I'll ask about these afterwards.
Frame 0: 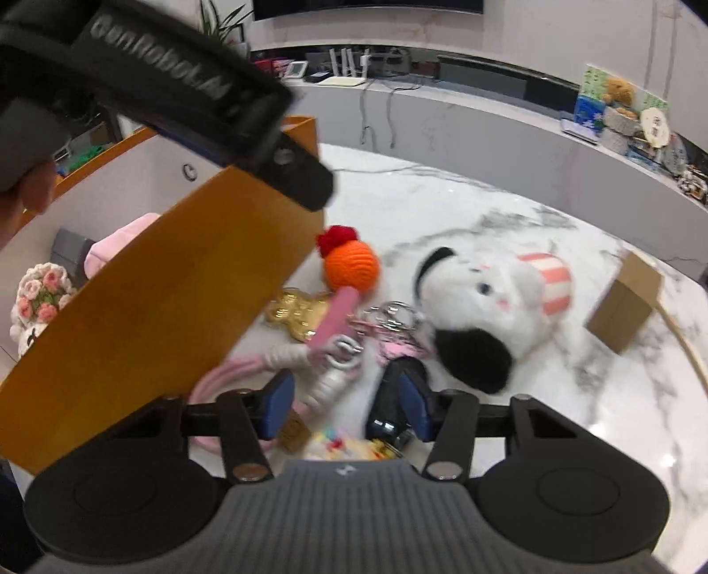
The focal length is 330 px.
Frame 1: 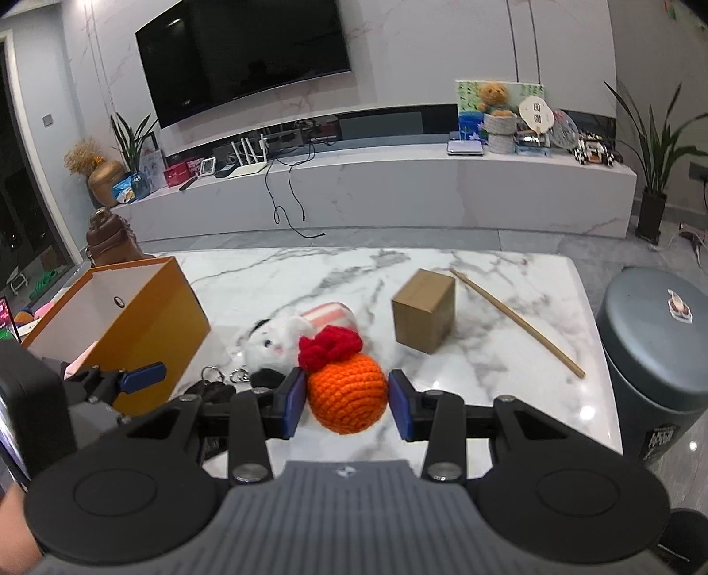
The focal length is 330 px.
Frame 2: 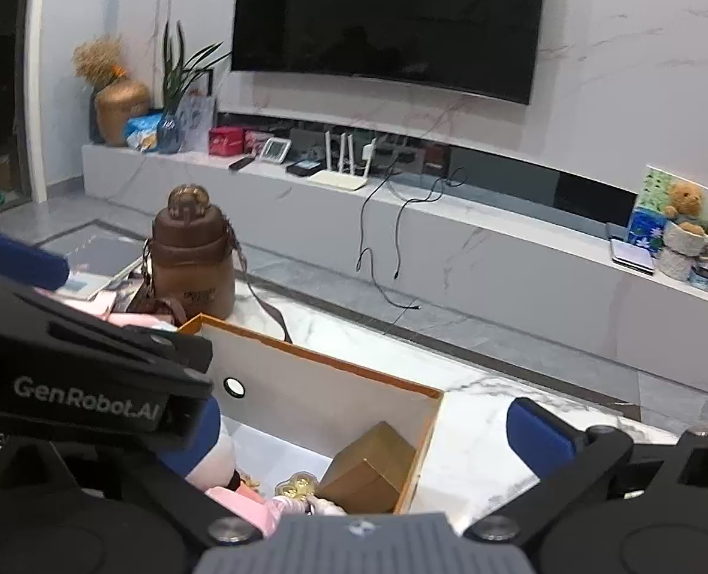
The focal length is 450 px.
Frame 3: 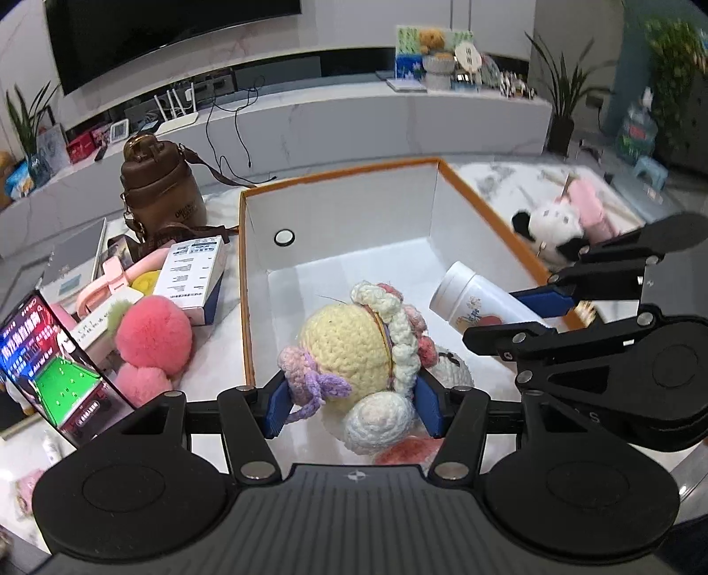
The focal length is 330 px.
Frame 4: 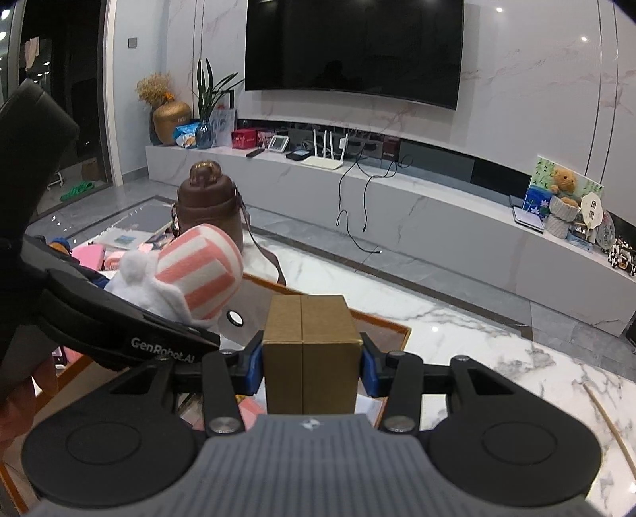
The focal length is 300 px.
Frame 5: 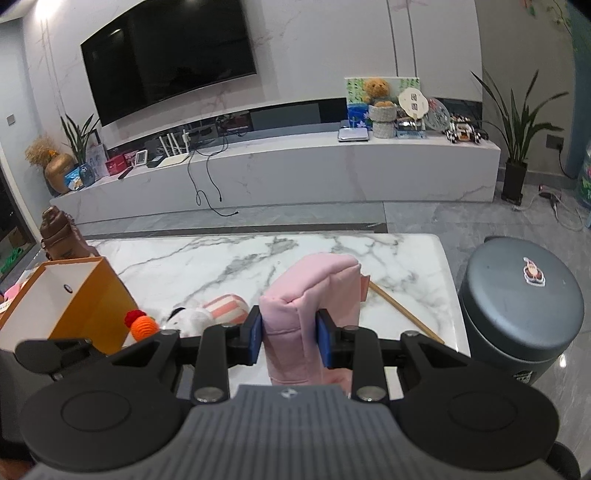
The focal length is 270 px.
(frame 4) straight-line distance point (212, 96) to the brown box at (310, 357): 2.08 m
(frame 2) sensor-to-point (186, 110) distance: 1.93 m
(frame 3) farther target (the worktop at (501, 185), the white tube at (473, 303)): the worktop
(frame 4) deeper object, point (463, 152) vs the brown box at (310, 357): point (463, 152)
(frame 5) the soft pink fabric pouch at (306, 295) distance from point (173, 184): 1.60 m
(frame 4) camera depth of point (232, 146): 1.80 m
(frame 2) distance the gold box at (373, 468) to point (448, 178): 1.44 m
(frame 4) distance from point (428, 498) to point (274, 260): 0.41 m
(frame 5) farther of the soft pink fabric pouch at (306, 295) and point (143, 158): point (143, 158)
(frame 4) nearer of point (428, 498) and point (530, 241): point (428, 498)
